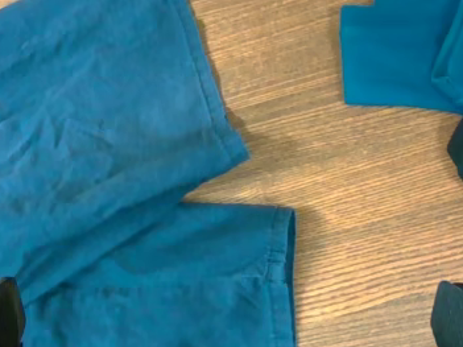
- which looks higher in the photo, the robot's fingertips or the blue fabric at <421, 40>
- The blue fabric at <421, 40> is higher in the photo.
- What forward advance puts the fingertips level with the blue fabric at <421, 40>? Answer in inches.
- Still 9.3 in.
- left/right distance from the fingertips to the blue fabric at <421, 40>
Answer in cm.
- From here, 12.9 cm right.
